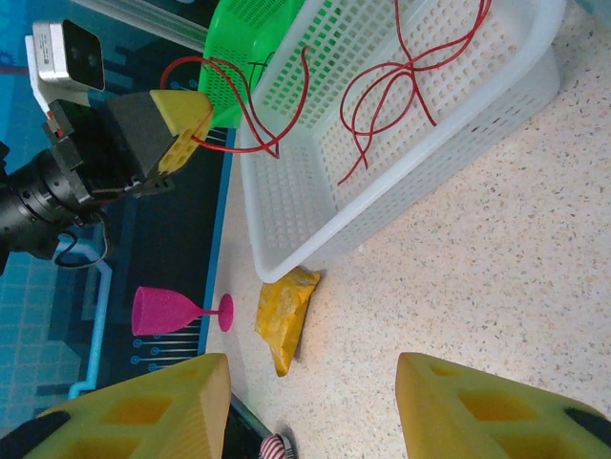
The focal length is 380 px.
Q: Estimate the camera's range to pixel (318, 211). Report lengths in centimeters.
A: 48.0 cm.
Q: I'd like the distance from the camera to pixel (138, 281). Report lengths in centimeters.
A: 80.5 cm.
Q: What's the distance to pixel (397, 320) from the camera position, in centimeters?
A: 37.7 cm.
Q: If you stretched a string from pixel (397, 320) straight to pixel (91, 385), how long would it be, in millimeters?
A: 692 mm.
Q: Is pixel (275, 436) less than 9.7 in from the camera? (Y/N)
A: N.
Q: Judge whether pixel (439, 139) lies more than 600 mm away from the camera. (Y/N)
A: N.
